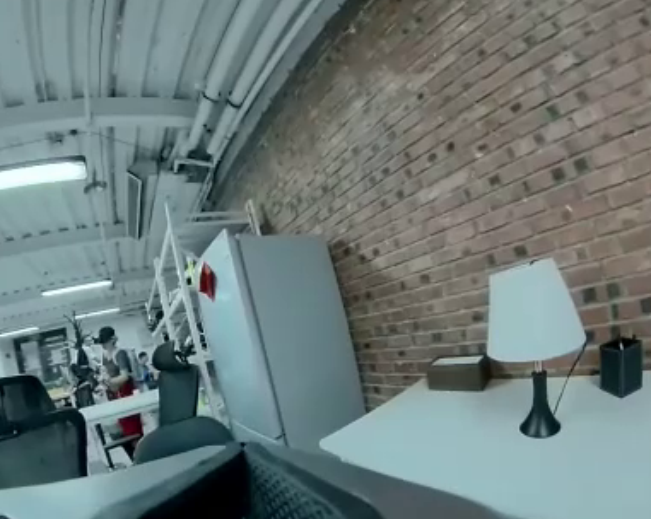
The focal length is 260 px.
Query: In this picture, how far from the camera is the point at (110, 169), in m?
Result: 1.898 meters.
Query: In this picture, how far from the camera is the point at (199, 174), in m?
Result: 2.113 meters.
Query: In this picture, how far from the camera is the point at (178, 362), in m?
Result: 1.162 meters.
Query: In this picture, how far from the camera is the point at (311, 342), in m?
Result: 1.084 meters.
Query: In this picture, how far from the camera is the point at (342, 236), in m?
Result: 1.372 meters.
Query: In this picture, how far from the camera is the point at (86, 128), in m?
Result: 1.218 meters.
